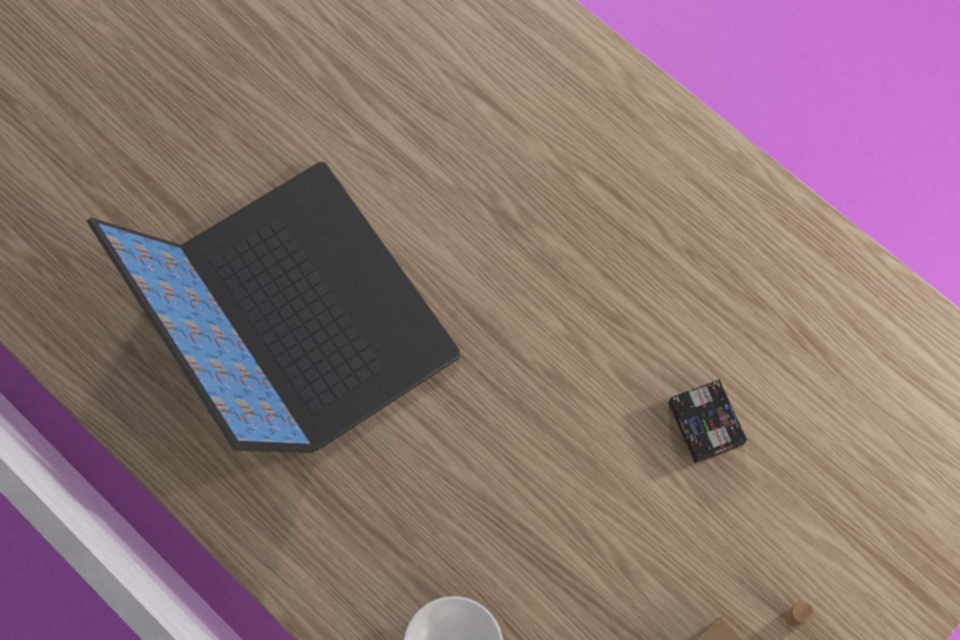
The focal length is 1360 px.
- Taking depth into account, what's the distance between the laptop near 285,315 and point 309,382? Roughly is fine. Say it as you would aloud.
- ten centimetres
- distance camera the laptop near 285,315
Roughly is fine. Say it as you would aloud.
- one hundred eighty-three centimetres
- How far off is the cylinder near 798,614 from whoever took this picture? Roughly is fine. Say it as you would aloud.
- one hundred sixty-six centimetres
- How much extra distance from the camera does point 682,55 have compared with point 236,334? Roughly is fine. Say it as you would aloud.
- eighty-seven centimetres
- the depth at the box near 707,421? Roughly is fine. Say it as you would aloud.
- one hundred seventy-six centimetres
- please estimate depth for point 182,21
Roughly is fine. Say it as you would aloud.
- one hundred ninety-nine centimetres
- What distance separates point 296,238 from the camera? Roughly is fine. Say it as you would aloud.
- one hundred eighty-six centimetres
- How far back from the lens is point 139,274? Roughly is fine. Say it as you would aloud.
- one hundred sixty-six centimetres
